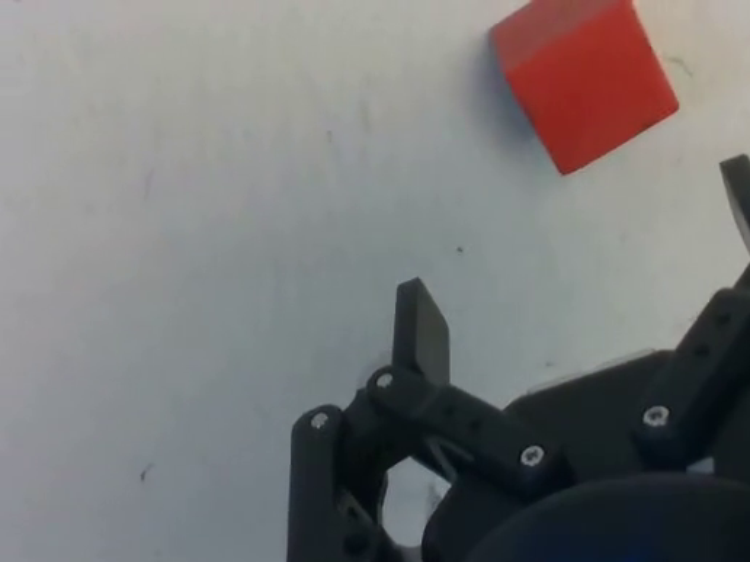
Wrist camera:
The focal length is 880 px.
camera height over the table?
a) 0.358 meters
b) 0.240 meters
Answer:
a
